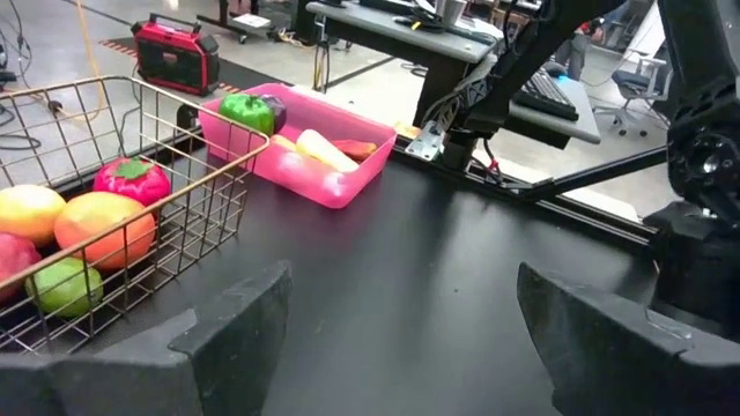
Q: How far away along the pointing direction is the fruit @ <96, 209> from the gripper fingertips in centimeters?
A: 21.0
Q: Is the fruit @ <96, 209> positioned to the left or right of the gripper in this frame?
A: left
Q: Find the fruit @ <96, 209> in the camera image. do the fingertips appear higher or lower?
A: lower
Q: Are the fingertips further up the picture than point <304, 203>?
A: no
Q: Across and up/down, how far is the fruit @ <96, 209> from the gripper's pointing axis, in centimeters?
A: left 25.5, down 5.5
